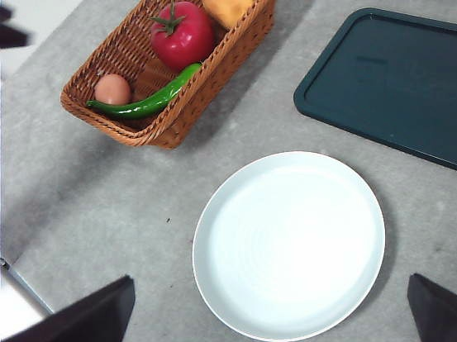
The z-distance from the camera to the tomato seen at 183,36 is 0.458 meters.
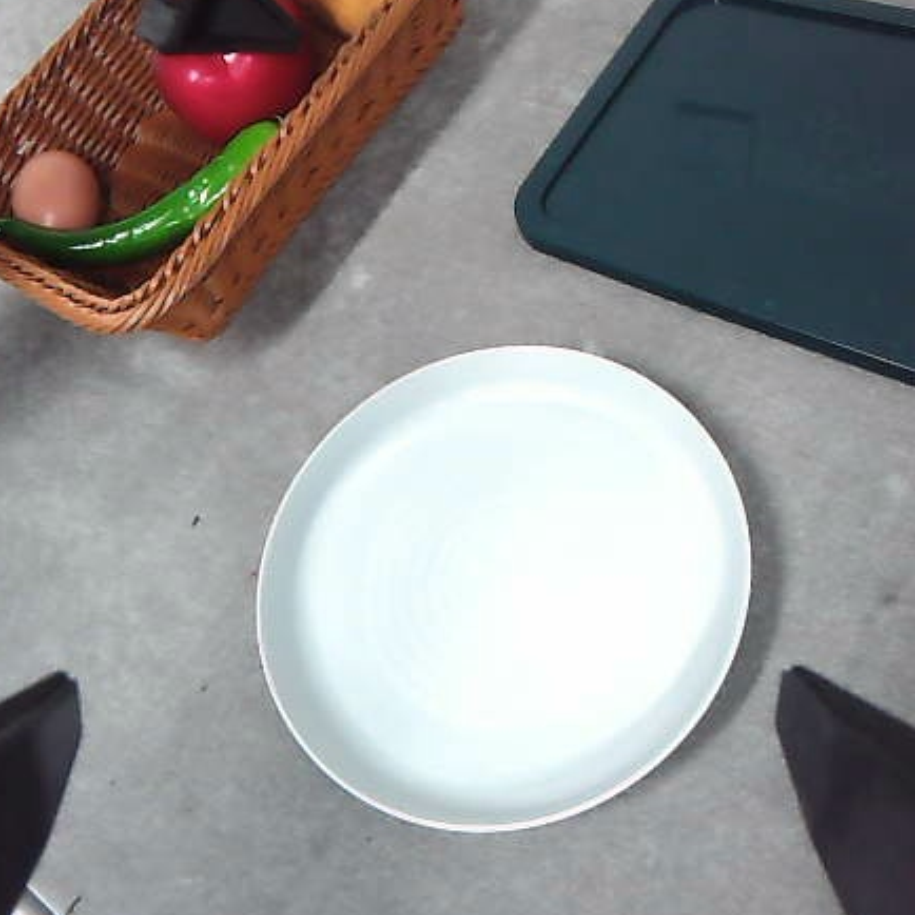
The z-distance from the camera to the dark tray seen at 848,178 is 0.383 meters.
